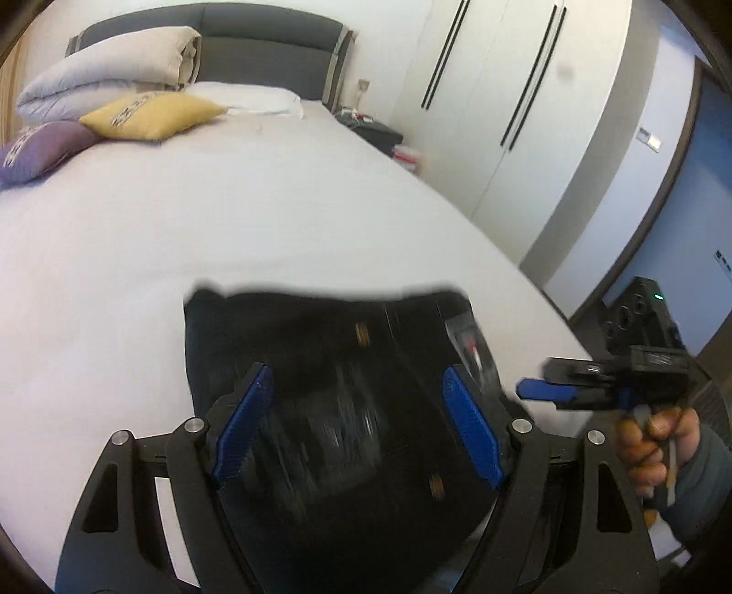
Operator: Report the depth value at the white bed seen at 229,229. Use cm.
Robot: ~34 cm
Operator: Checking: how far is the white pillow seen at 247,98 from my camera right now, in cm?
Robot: ~110 cm
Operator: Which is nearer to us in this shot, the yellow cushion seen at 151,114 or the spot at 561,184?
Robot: the yellow cushion seen at 151,114
